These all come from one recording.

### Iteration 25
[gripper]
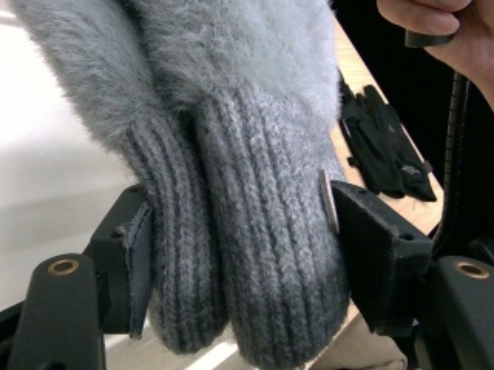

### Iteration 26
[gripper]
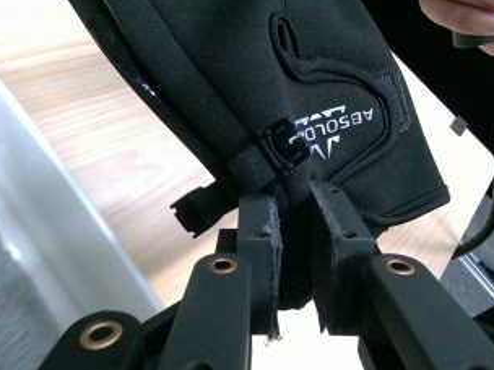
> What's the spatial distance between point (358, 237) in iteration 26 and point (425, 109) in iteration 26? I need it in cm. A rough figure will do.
50 cm.
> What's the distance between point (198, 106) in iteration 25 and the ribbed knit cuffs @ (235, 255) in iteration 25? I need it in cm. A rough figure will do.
4 cm.
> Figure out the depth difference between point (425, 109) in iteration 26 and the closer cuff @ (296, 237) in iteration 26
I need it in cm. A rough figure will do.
40 cm.
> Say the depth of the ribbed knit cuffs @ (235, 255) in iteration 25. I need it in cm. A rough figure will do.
8 cm.
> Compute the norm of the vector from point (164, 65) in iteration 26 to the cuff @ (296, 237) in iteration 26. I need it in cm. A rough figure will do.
6 cm.
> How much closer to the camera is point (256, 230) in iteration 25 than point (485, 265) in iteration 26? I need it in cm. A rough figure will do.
126 cm.
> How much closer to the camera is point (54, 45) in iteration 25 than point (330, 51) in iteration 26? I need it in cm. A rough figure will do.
4 cm.
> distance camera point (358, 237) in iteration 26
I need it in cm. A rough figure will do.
7 cm.
